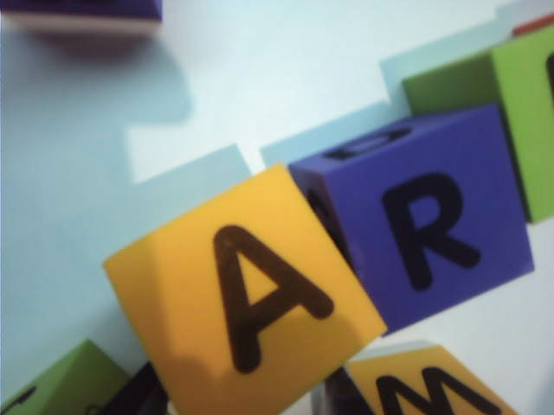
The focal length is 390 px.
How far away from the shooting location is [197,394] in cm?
8.3

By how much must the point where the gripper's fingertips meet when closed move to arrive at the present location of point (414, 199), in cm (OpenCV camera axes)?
(4.2, -4.0, 0.5)

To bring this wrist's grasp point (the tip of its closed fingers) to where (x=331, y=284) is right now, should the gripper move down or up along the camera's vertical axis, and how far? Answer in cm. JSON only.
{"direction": "up", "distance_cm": 2.1}

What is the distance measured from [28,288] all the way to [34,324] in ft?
0.046

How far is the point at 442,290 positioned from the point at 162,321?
0.235ft

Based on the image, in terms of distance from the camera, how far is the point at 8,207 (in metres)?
0.135

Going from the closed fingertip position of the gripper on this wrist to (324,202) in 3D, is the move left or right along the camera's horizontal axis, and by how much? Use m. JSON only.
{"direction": "right", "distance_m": 0.020}

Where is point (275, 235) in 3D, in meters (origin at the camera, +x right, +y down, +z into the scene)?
(-0.002, 0.006, 0.090)

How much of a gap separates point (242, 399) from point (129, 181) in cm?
8.8

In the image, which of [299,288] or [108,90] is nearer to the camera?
[299,288]

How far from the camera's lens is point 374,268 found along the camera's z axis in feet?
0.335

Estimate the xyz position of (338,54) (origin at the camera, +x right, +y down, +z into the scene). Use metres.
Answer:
(0.020, -0.056, 0.143)

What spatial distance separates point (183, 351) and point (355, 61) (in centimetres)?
11.5

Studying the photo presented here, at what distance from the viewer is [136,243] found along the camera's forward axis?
8.6 cm

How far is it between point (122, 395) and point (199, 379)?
0.015m

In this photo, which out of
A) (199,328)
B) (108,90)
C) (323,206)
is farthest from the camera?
(108,90)

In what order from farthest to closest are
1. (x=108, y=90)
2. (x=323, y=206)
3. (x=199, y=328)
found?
(x=108, y=90), (x=323, y=206), (x=199, y=328)

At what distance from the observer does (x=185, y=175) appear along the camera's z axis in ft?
0.466

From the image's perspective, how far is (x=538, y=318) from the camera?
0.176 metres

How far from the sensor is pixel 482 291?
108 mm

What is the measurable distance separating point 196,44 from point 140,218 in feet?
0.210

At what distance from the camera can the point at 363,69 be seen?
14.6cm

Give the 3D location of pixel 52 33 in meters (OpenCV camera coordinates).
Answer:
(-0.075, -0.057, 0.128)

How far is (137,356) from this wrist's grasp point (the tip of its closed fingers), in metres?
0.075

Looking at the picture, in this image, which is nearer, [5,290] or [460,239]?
[460,239]

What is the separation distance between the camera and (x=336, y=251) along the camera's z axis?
0.092m
